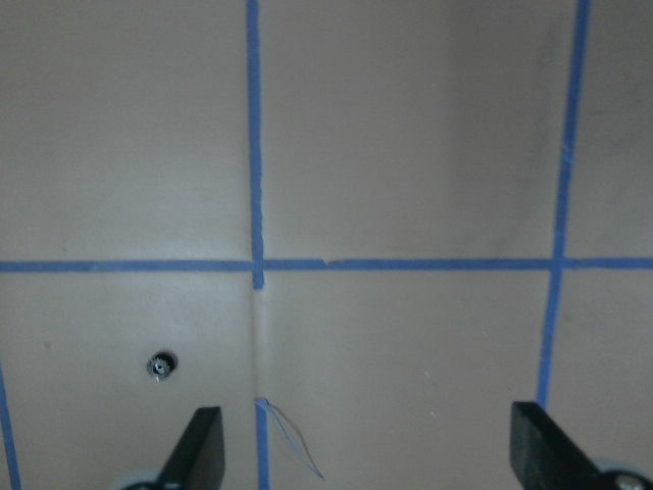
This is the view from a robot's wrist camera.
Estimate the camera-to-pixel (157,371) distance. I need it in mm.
roughly 418 millimetres
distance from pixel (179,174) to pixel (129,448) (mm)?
roughly 259 millimetres
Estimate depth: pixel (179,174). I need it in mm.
roughly 382 millimetres
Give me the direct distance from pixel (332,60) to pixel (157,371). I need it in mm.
roughly 300 millimetres
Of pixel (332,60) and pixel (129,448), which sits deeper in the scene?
pixel (129,448)
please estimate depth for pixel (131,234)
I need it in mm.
roughly 394 millimetres
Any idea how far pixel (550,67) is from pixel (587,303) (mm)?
roughly 193 millimetres
